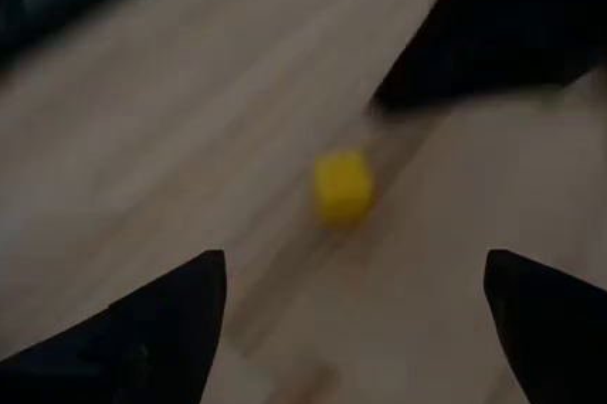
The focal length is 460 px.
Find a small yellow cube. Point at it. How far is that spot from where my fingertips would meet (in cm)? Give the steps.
Where the fingertips would meet: pixel (360, 274), depth ≈ 11.0 cm
Small yellow cube: pixel (345, 187), depth ≈ 26.3 cm
Forward = object depth − fingertip depth = 26.3 − 11.0 = 15.3 cm
Right of the fingertips ≈ 0.6 cm
Down from the fingertips ≈ -2.3 cm
Distance = √(forward² + right² + down²) = √(15.3² + 0.6² + (-2.3)²) = 15.5 cm
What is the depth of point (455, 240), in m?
0.29
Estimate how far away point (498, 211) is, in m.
0.30
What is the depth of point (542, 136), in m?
0.34
